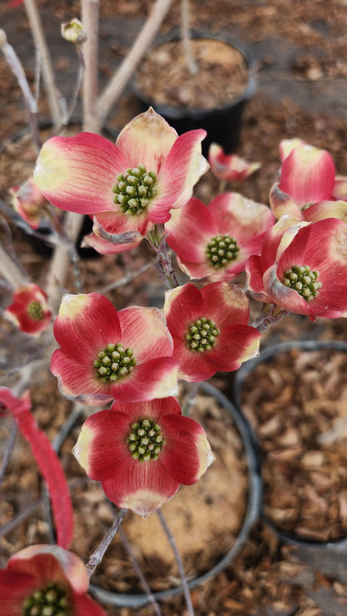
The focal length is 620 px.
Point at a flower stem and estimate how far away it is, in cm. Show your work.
Position in the image: (105, 544)
Edges: (88, 574), (125, 508)
Apparent size = sqrt((125 - 88)**2 + (574 - 508)**2) = 76 px
Actual size ~ 3.9 cm
Depth = focal length * actual size / apparent size = 620 * 3.9 / 76 = 31.8 cm
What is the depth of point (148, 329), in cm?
33.4
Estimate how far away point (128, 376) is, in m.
0.331
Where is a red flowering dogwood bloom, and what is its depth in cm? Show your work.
Position in the image: (122, 175)
Edges: (38, 186), (207, 165)
Apparent size = sqrt((207 - 38)**2 + (186 - 165)**2) = 170 px
Actual size ~ 9.1 cm
Depth = focal length * actual size / apparent size = 620 * 9.1 / 170 = 33.2 cm
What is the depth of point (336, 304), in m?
0.340
